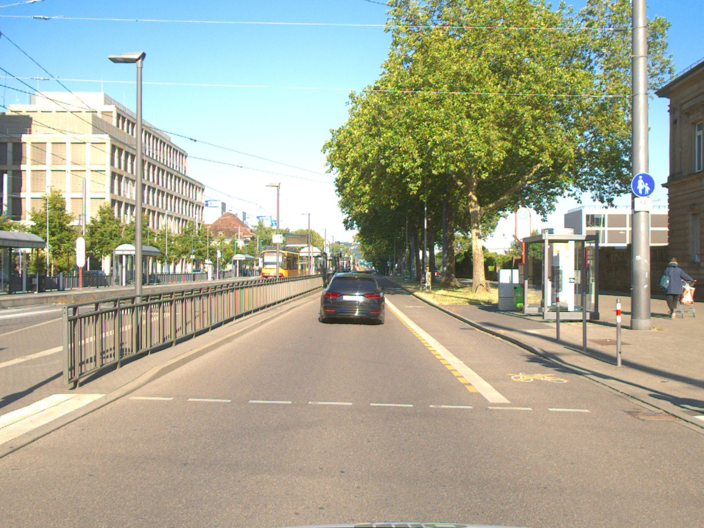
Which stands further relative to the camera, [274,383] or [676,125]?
[676,125]

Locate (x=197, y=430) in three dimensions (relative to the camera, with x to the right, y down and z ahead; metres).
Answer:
(-1.41, 1.46, 6.58)

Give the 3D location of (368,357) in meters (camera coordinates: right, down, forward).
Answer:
(0.28, 1.55, 12.29)

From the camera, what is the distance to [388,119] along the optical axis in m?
35.4

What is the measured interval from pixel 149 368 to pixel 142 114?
401 cm

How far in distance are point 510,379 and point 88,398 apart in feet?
18.6

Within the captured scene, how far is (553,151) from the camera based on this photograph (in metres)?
39.2

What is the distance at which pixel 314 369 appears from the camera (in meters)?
10.8

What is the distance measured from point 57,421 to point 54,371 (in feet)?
11.8

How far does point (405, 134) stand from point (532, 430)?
28.0 m

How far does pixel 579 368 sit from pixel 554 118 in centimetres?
2375

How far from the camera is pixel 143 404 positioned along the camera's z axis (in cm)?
784

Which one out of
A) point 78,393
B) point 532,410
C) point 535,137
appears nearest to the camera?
point 532,410

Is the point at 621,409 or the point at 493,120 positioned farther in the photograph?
the point at 493,120

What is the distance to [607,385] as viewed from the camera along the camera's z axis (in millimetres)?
10023

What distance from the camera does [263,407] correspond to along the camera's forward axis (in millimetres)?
7846

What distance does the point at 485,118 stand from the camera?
33.5 m

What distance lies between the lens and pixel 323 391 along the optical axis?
886cm

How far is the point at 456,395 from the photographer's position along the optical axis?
347 inches

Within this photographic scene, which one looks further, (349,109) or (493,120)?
(349,109)

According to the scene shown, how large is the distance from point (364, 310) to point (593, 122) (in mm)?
21318

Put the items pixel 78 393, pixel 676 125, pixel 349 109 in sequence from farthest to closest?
pixel 349 109, pixel 676 125, pixel 78 393

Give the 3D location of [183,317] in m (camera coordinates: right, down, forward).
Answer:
(-3.17, 0.95, 13.50)
